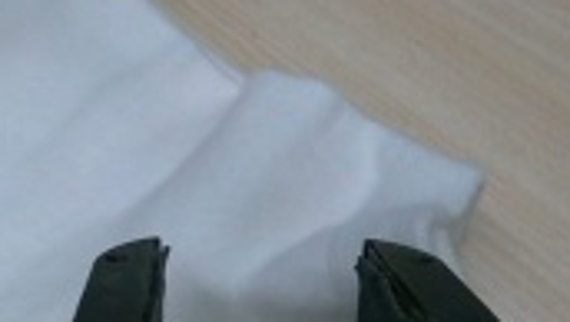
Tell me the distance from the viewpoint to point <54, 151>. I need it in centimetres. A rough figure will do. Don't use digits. fifteen centimetres
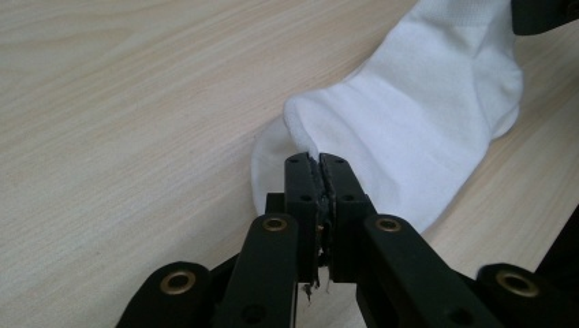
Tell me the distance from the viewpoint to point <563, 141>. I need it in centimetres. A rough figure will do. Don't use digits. nineteen centimetres
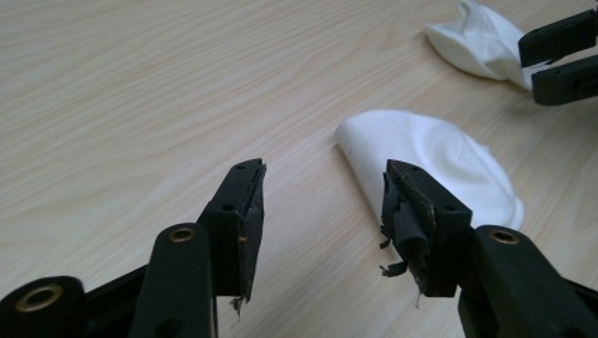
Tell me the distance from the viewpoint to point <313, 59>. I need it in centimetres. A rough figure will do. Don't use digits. twenty-five centimetres
